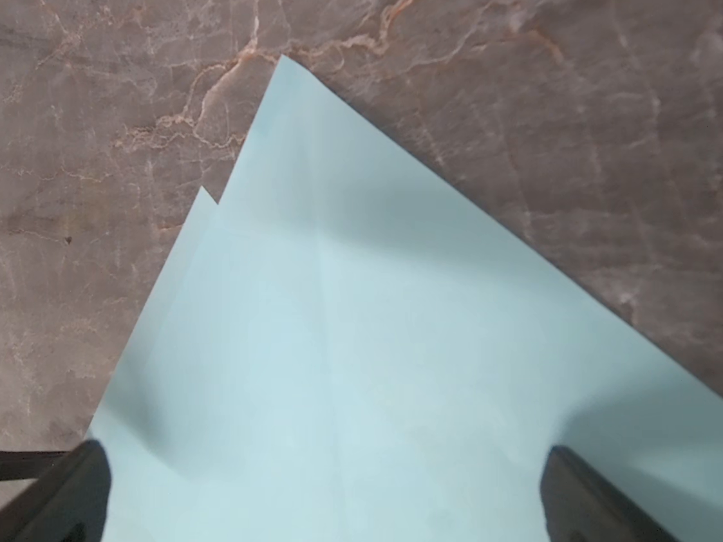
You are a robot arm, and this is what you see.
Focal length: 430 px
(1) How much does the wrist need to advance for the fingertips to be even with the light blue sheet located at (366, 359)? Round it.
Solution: 3 centimeters.
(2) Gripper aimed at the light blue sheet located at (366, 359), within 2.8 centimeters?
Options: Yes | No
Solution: Yes
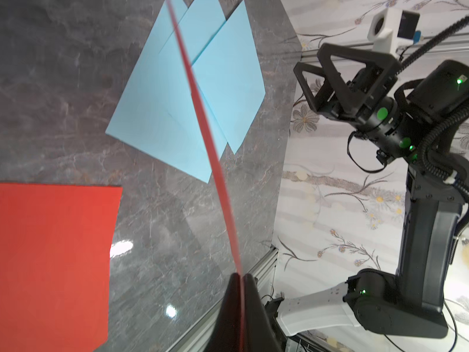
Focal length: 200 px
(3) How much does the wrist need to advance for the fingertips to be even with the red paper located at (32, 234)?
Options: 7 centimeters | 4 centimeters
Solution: 7 centimeters
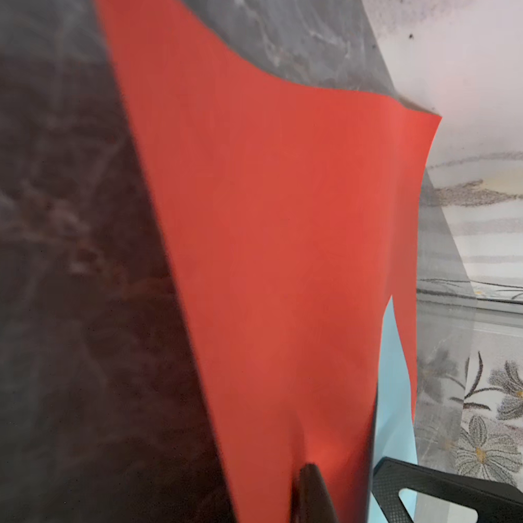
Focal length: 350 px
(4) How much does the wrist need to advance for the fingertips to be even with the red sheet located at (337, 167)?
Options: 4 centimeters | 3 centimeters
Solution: 4 centimeters
